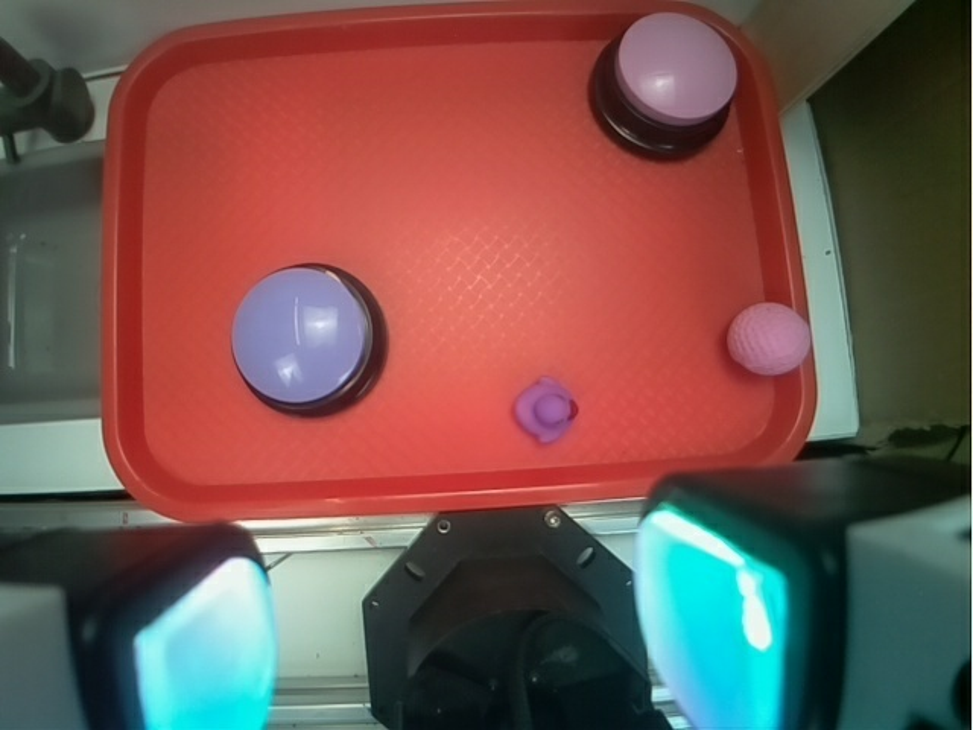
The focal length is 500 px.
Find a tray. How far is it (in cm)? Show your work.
Position in the image: (455, 198)
Edge pixels: (104, 276), (795, 237)
Size in pixels = √((795 − 104)² + (276 − 237)²) = 692 px
True size ≈ 39.9 cm
Distance = focal length × true size ÷ size in pixels = 500 × 39.9 ÷ 692 = 28.8 cm
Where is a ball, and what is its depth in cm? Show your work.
Position in the image: (770, 336)
Edge pixels: (727, 339), (811, 339)
Size in pixels = 811 − 727 = 84 px
True size ≈ 4.2 cm
Distance = focal length × true size ÷ size in pixels = 500 × 4.2 ÷ 84 = 25.0 cm
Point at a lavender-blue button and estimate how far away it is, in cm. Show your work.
Position in the image: (301, 333)
Edge pixels: (302, 268), (302, 411)
Size in pixels = 411 − 268 = 143 px
True size ≈ 7.3 cm
Distance = focal length × true size ÷ size in pixels = 500 × 7.3 ÷ 143 = 25.5 cm
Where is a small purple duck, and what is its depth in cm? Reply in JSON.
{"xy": [545, 408], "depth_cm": 26.4}
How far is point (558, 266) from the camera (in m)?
0.294
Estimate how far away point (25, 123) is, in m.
0.271
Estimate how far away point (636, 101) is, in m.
0.273
